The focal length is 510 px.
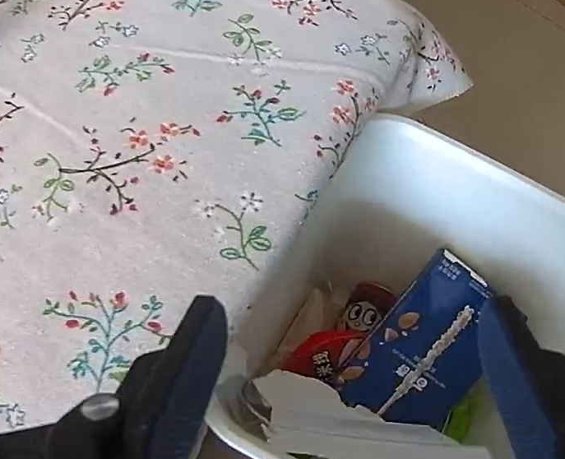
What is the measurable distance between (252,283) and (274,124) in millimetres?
81

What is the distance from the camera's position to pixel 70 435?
71 mm

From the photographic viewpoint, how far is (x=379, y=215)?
1.273ft

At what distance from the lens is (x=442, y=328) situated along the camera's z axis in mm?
373

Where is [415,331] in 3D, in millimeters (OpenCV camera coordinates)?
(101, 80, 377)

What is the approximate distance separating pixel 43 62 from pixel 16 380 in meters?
0.178

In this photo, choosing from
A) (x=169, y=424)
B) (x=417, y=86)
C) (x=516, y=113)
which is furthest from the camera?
(x=516, y=113)

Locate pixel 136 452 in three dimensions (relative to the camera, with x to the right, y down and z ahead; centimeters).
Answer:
(-2.4, 3.5, 7.2)

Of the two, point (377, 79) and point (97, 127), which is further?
point (377, 79)

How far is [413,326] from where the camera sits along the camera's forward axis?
0.377 meters

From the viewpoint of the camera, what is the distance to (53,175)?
22.4cm

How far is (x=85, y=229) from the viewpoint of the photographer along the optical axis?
0.698ft

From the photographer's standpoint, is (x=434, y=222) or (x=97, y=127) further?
(x=434, y=222)

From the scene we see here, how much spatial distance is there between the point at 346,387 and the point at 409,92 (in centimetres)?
23.5

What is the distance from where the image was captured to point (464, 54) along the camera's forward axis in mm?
721

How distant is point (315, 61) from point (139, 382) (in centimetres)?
21.9

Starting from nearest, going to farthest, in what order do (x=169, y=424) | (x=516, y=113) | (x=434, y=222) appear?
(x=169, y=424)
(x=434, y=222)
(x=516, y=113)

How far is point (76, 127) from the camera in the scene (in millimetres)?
238

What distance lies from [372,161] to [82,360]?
0.231 meters

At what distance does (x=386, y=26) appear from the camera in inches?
11.17

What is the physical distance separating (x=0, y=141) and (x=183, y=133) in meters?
0.101

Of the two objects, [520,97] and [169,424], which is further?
[520,97]

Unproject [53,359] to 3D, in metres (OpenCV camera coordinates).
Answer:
(-0.093, 0.053, 0.185)
